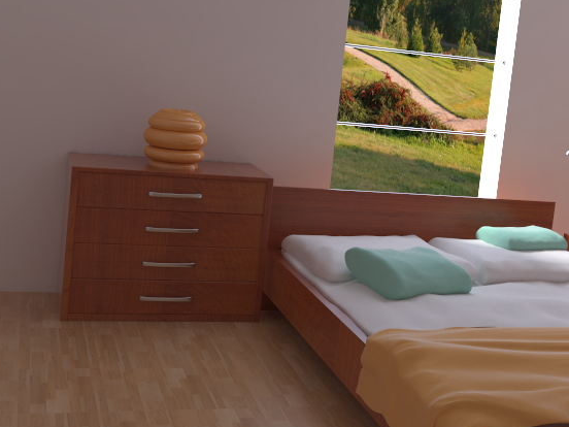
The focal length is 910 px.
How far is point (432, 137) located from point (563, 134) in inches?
81.3

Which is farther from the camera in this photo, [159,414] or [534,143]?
[534,143]

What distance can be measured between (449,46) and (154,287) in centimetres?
358

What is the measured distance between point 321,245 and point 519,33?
162 centimetres

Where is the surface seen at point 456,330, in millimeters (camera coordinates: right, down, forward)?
(549, 373, 2926)

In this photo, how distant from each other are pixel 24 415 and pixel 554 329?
168 centimetres

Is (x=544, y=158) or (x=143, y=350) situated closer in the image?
(x=143, y=350)

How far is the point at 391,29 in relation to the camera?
6444 millimetres

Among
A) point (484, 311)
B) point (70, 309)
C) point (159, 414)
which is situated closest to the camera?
point (159, 414)

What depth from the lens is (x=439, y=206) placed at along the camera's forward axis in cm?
424

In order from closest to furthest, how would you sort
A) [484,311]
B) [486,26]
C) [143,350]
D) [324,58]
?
[484,311] → [143,350] → [324,58] → [486,26]

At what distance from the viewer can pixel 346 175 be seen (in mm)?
6588

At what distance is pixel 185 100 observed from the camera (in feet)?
13.4

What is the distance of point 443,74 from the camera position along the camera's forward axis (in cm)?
657

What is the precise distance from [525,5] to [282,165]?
1.46 metres

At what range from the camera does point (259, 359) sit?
3484 mm

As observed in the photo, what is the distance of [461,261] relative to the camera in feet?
12.3

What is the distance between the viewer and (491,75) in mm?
6607

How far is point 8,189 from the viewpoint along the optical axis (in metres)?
3.96

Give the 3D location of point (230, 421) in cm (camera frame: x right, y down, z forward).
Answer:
(-17, 64, 291)

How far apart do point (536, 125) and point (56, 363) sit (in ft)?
8.62

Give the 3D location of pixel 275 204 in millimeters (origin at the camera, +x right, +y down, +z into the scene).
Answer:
(-37, -40, 4023)

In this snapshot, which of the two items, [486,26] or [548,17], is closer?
[548,17]
